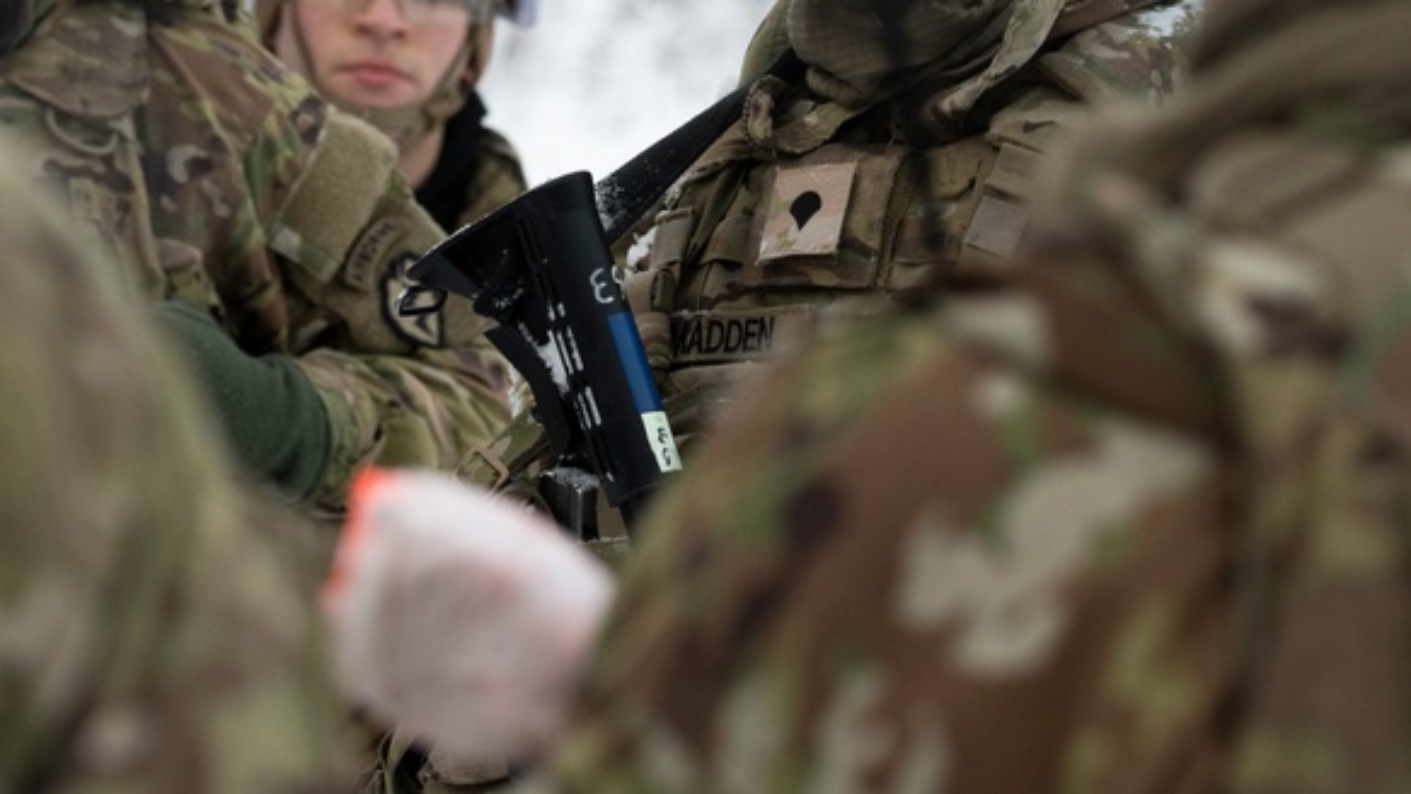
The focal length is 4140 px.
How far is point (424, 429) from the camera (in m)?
2.683
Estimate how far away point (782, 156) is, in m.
2.463
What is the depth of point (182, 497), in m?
1.472
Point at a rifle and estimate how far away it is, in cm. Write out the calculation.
Location: (577, 323)
Endpoints: (577, 173), (582, 536)
Size in the image = √((582 − 577)² + (536 − 173)²) = 363 px
True size ≈ 20.6 cm
Distance from the camera = focal length × true size / size in the image = 4140 × 20.6 / 363 = 234.9 cm
